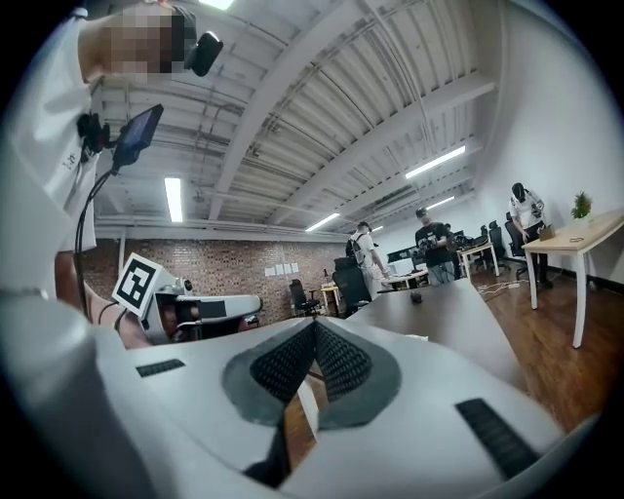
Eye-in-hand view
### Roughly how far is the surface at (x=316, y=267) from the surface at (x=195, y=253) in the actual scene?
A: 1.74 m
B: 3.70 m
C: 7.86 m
B

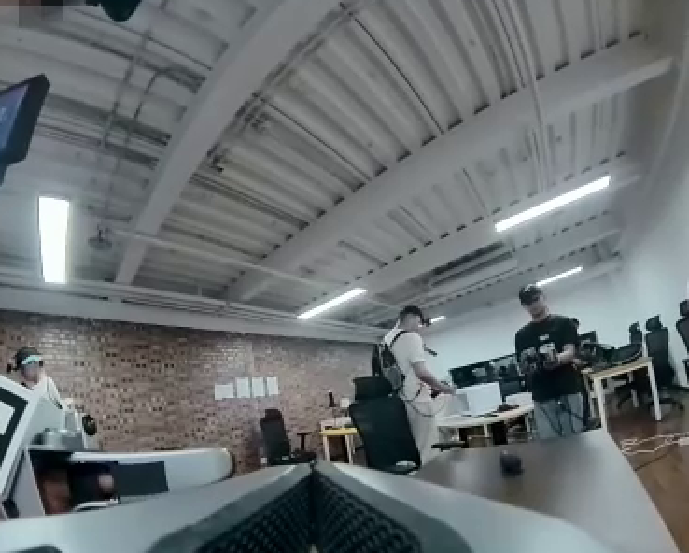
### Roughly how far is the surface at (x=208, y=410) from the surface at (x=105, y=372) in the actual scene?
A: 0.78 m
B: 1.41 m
B

